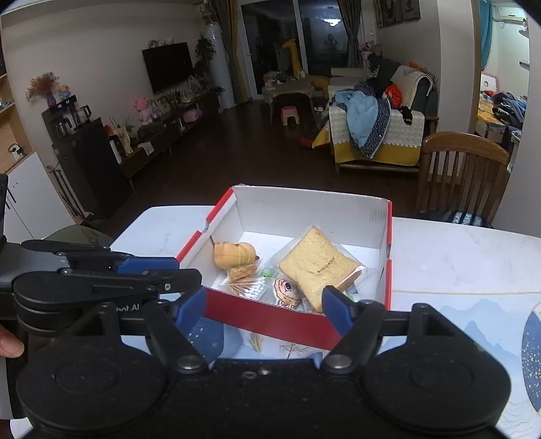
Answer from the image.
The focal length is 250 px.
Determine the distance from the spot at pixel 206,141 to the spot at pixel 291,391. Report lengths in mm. The estimated distance from the spot at pixel 291,391 to the spot at pixel 206,141 is 3293 mm.
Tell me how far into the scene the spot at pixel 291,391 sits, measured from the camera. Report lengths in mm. Seen from the camera, the spot at pixel 291,391 lies at a depth of 47 mm.
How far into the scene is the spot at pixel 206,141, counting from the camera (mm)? The image puts the spot at pixel 206,141 at a depth of 3025 mm.
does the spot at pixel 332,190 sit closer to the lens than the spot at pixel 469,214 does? No
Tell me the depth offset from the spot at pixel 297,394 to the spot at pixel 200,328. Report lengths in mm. The additional distance from the camera to the spot at pixel 200,328, beyond the spot at pixel 297,394, is 319 mm.
